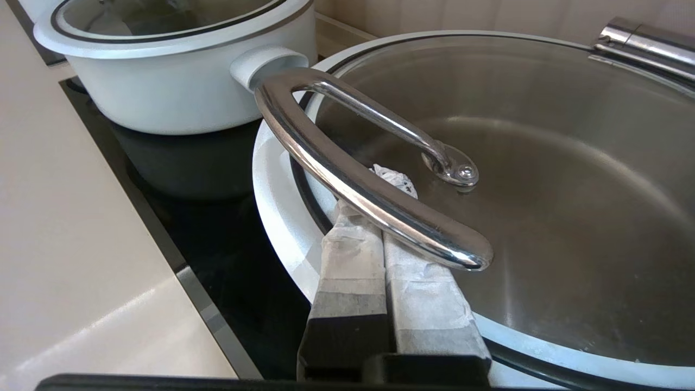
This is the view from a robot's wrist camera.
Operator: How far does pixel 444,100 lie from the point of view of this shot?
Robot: I'd say 318 mm.
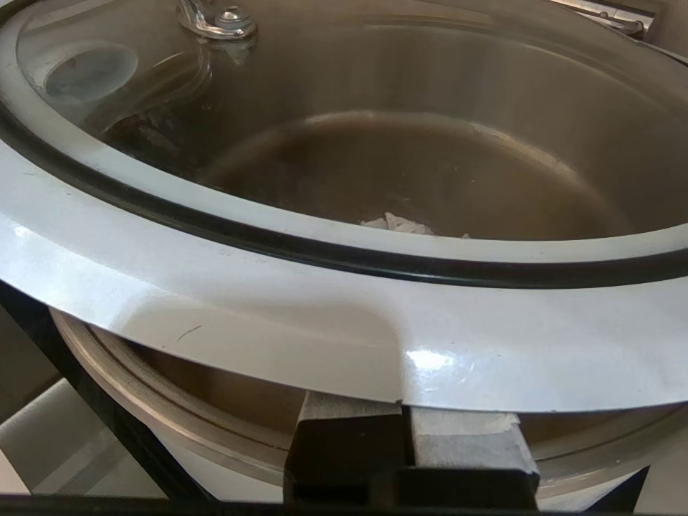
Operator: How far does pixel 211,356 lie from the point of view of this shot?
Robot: I'd say 73 mm.
